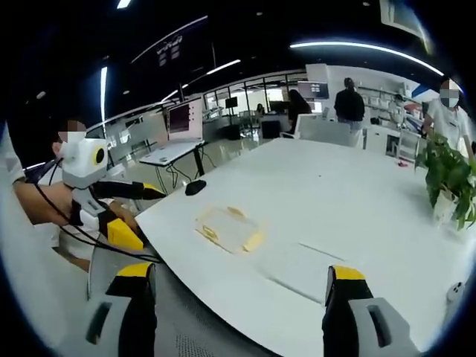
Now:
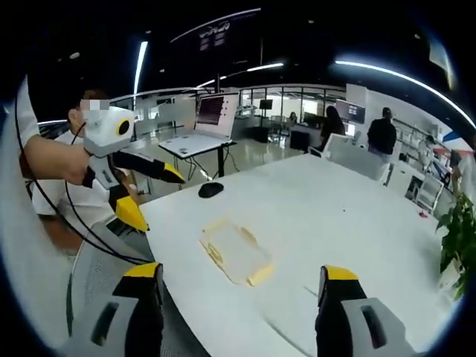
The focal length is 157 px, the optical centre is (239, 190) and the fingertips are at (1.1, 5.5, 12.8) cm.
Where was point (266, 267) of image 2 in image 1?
[257, 233]
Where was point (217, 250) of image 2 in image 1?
[211, 229]
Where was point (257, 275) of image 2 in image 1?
[250, 242]
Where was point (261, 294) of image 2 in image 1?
[257, 256]
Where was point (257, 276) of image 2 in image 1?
[251, 242]
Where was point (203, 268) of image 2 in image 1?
[202, 248]
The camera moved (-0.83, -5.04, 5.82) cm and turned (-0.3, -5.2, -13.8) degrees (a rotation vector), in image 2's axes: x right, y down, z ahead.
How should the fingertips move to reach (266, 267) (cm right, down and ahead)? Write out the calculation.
Match in image 1: (257, 233)
Lens distortion: too large to triangulate
Depth ≈ 30.9 cm
Right of the camera ≈ 6.1 cm
Down from the camera ≈ 16.7 cm
From the fingertips = (right, down, depth) − fingertips = (6.1, 16.7, 30.9) − (1.1, 5.5, 12.8) = (5.0, 11.2, 18.1) cm
Between the fingers? no
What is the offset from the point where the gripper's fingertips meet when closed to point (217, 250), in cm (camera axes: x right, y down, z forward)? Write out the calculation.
Match in image 1: (211, 229)
Lens distortion: too large to triangulate
Depth ≈ 33.7 cm
Right of the camera ≈ -4.9 cm
Down from the camera ≈ 13.6 cm
From the fingertips = (right, down, depth) − fingertips = (-4.9, 13.6, 33.7) − (1.1, 5.5, 12.8) = (-6.0, 8.1, 20.9) cm
Between the fingers? no
